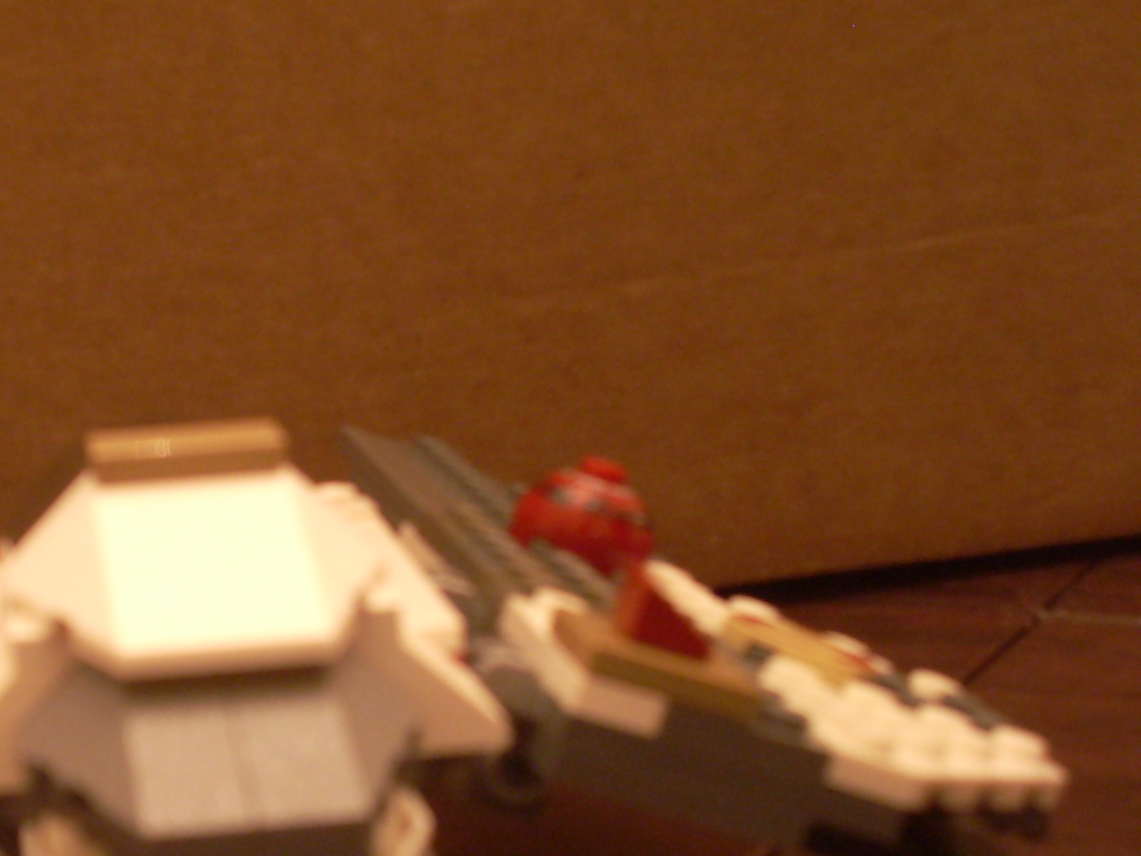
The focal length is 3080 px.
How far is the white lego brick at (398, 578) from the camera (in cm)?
29.2
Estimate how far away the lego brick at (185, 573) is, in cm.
24.0
